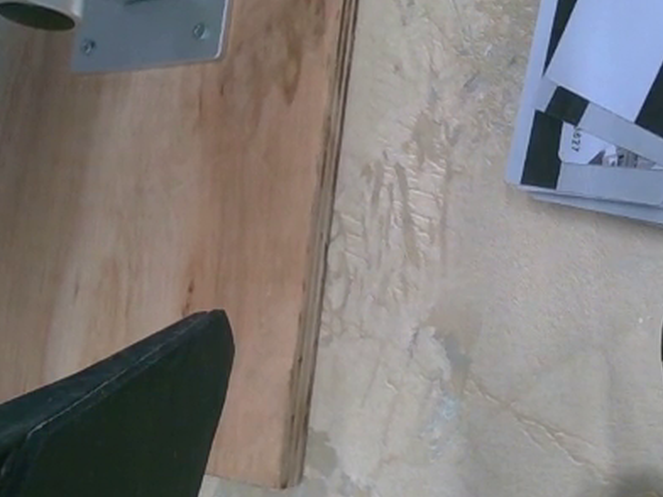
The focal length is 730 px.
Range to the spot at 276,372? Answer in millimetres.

About 290 millimetres

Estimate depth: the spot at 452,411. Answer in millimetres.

About 258 millimetres

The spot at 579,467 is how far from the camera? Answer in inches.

About 9.0 inches

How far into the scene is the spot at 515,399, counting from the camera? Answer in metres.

About 0.244 metres

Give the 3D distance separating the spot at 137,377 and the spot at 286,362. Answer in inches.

About 6.8 inches

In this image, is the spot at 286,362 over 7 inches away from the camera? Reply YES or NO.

YES

